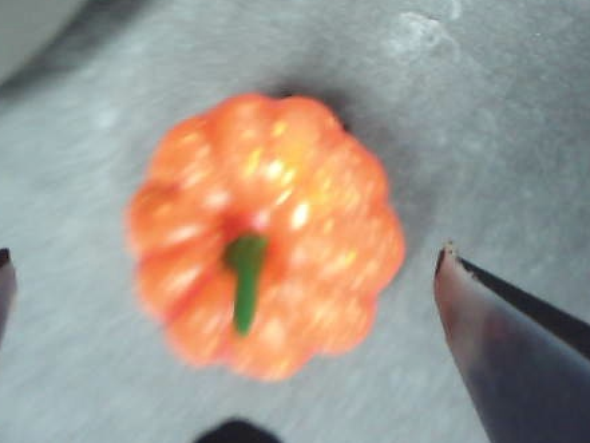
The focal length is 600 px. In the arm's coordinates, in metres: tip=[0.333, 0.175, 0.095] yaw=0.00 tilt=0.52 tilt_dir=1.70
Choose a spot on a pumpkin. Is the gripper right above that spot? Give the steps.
Pumpkin: at (266, 233)
Where the gripper would land: (233, 260)
Error right in the picture ≈ 0.009 m
Error up in the picture ≈ 0.008 m
Picture right, in the arm's axes = (cos(yaw), sin(yaw)) = (cos(0.00), sin(0.00)) = (1.000, 0.000)
Picture up, in the arm's axes = (-sin(yaw), cos(yaw)) = (0.000, 1.000)
Move = error right × picture right + error up × picture up = 0.009 × (1.000, 0.000) + 0.008 × (0.000, 1.000) = (0.009, 0.008) m
Goal = tip + move = (0.333, 0.175) + (0.009, 0.008) = (0.342, 0.183) m
Distance to move = √(0.009² + 0.008²) = 0.012 m
Lined up (within 0.02 m)? 0.012 < 0.02, so yes
